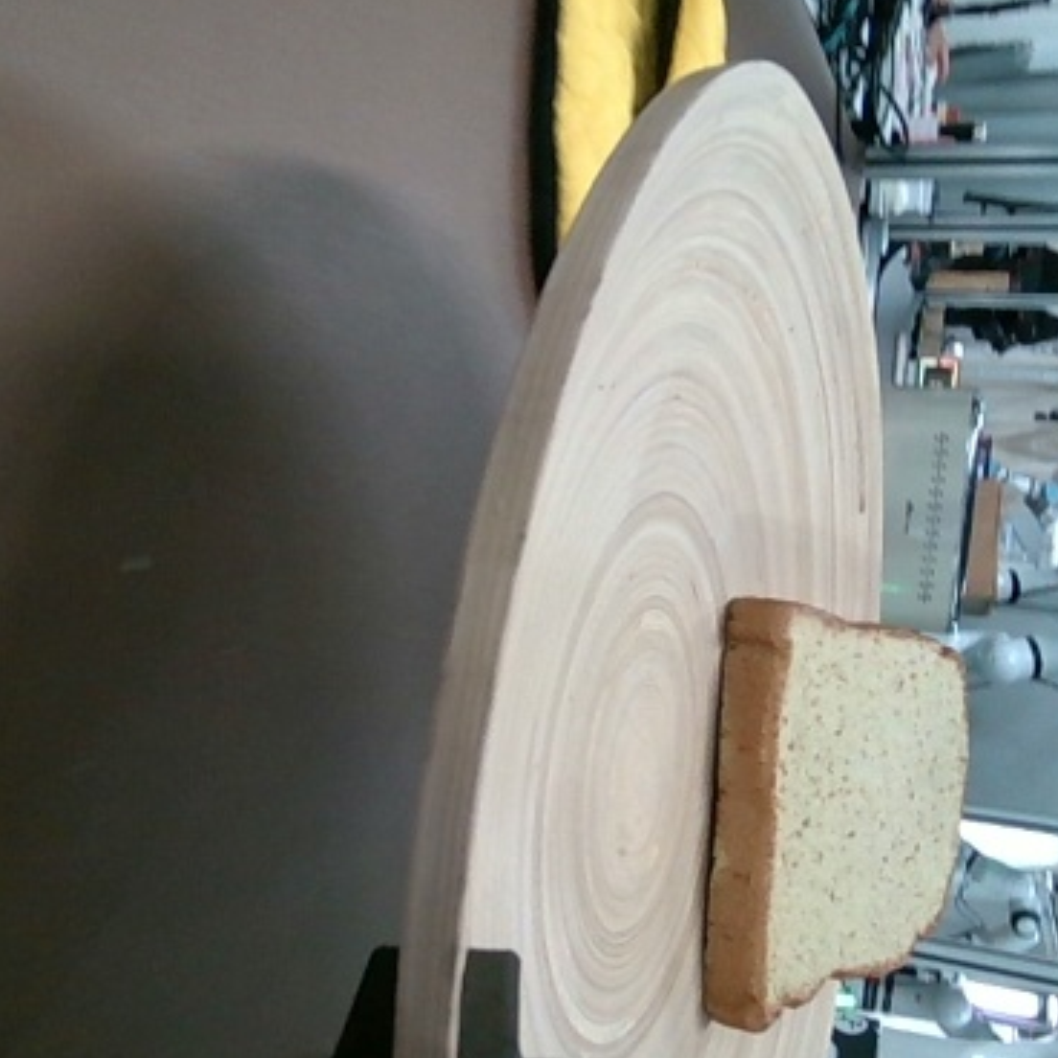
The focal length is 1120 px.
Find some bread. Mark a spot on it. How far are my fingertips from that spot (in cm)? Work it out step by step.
Where the fingertips would meet: pixel (439, 1014), depth ≈ 16.4 cm
Bread: pixel (840, 717), depth ≈ 31.9 cm
Ahead = object depth - fingertip depth = 31.9 - 16.4 = 15.5 cm
Right of the fingertips ≈ 10.5 cm
Down from the fingertips ≈ -2.7 cm
Distance = √(ahead² + right² + down²) = √(15.5² + 10.5² + (-2.7)²) = 18.9 cm
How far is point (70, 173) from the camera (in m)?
0.187
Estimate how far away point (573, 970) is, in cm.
22.3
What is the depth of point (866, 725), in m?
0.331
